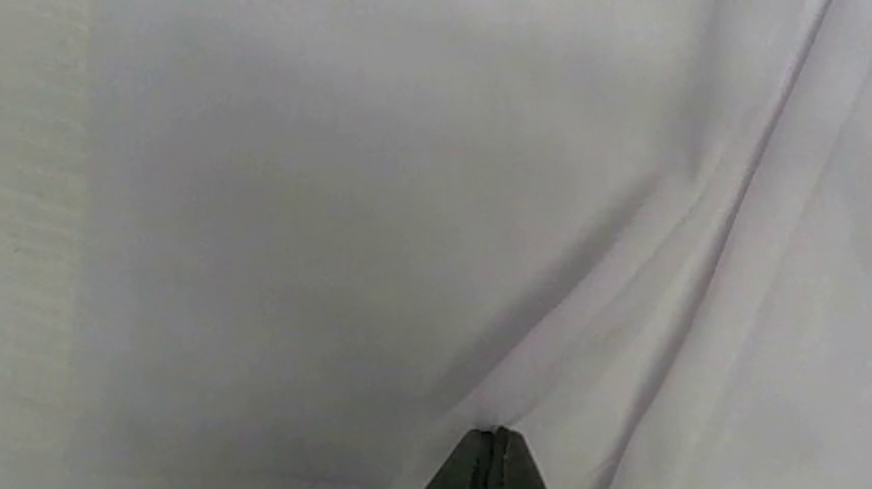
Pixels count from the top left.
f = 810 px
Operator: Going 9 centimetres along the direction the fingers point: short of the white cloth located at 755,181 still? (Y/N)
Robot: N.
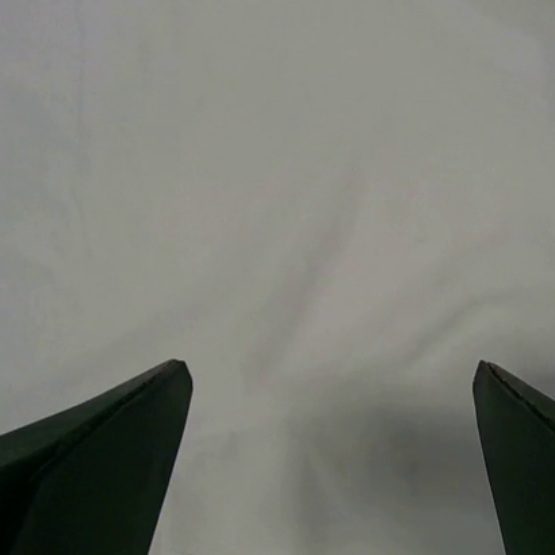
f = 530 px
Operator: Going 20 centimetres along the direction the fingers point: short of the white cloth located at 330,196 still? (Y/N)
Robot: N.
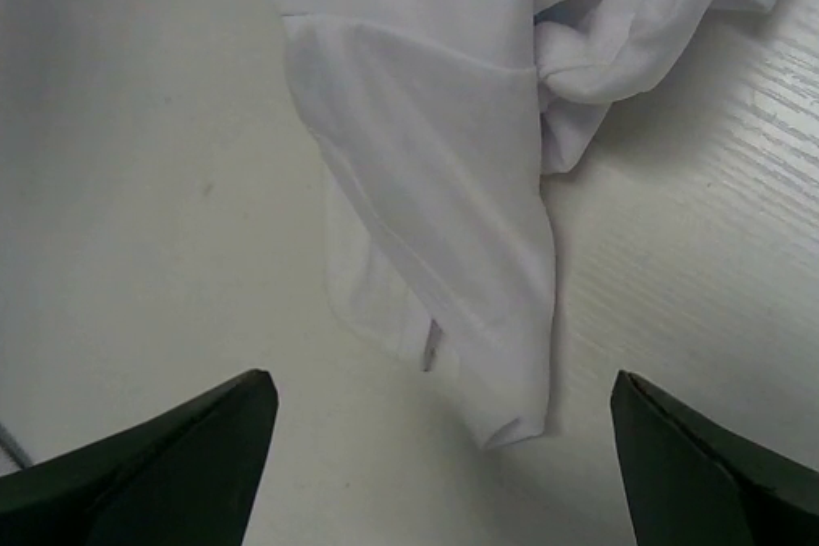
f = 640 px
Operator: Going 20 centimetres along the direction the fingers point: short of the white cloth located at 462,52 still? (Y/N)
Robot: N.
